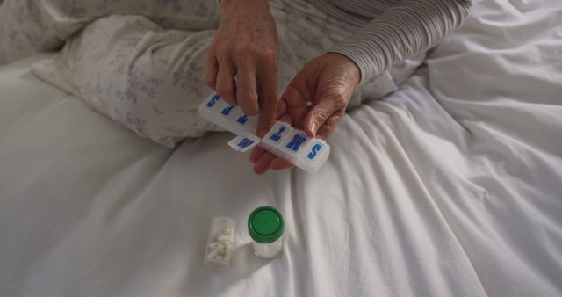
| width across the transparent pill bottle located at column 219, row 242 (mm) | 29 |
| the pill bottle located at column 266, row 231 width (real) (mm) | 37 |
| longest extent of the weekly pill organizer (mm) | 151 |
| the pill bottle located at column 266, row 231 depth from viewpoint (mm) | 537 |
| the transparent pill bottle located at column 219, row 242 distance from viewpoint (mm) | 559 |
